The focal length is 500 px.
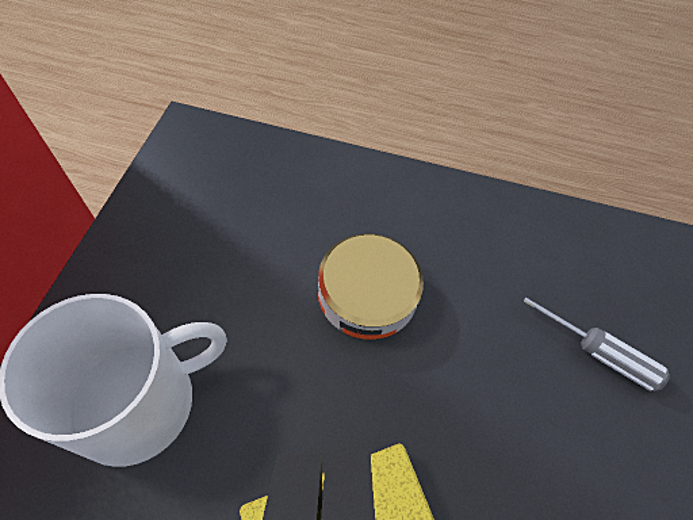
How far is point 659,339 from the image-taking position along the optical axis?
1.385 ft

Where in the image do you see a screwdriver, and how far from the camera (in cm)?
(616, 354), 39.0 cm

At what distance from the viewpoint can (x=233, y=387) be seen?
0.38m

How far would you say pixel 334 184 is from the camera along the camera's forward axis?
1.594 feet

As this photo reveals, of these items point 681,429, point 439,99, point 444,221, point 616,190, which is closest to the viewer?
point 681,429

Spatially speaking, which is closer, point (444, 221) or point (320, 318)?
point (320, 318)

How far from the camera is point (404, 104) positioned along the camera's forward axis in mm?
1897

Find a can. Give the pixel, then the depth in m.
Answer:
(370, 286), 0.392 m

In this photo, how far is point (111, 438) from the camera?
0.29m

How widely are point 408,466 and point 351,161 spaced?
11.58 inches

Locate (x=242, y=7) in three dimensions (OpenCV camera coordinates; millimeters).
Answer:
(-447, -1089, 2143)

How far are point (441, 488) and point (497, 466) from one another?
45 mm

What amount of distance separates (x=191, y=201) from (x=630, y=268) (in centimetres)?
41.1

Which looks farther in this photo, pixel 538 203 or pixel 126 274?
pixel 538 203

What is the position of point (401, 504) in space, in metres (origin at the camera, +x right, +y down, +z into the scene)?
(0.035, 0.157, 0.320)

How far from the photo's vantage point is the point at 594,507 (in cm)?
35.3

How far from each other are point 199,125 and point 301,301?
0.751ft

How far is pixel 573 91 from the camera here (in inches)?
78.49

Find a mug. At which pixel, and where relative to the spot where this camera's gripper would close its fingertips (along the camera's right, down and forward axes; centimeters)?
(100, 377), offset (-17.9, 2.4, 23.0)

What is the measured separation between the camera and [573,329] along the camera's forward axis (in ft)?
1.34
